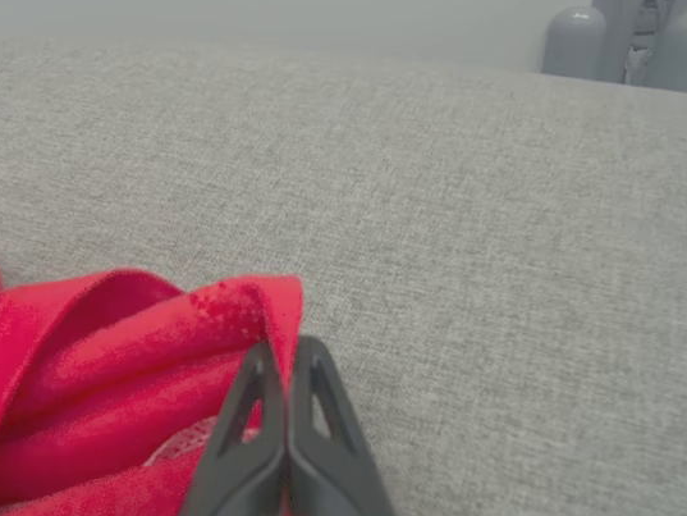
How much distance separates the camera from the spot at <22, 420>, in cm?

11.0

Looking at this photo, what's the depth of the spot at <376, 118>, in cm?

21.1

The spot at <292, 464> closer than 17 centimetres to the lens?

yep

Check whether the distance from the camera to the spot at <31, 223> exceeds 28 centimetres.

nope

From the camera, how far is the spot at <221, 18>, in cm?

54.7

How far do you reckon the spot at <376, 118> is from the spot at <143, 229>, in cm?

8.5

